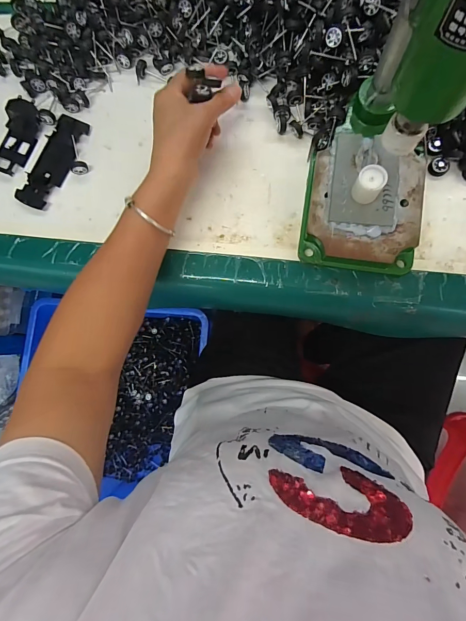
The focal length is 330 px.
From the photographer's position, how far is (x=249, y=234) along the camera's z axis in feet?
1.242

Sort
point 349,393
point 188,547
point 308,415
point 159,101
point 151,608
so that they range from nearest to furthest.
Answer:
point 151,608 < point 188,547 < point 159,101 < point 308,415 < point 349,393

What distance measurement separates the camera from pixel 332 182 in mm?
335

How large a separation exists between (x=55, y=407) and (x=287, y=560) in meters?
0.196

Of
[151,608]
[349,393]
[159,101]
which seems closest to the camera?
[151,608]

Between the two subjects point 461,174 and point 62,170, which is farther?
point 62,170

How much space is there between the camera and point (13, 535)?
18.6 cm

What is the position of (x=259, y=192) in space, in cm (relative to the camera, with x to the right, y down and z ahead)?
(3.1, -13.9, 38.1)

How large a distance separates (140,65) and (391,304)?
418 mm

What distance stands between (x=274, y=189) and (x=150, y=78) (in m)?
0.225

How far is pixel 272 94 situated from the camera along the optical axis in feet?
1.231

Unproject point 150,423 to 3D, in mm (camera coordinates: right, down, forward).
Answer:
(-264, 360, 1094)

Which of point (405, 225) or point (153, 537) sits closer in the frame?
point (153, 537)

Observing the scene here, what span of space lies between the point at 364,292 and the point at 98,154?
36.3cm

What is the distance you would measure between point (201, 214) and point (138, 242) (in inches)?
4.04

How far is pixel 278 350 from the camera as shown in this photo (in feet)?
2.077

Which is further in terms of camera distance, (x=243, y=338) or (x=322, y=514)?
(x=243, y=338)

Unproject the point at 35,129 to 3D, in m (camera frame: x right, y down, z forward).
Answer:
(-0.255, -0.235, 0.416)

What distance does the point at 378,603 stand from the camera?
0.178 m

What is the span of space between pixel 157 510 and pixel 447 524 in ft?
0.648

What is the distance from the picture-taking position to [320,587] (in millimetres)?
184

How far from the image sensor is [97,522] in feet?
0.669

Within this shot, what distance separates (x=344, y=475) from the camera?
0.262 m
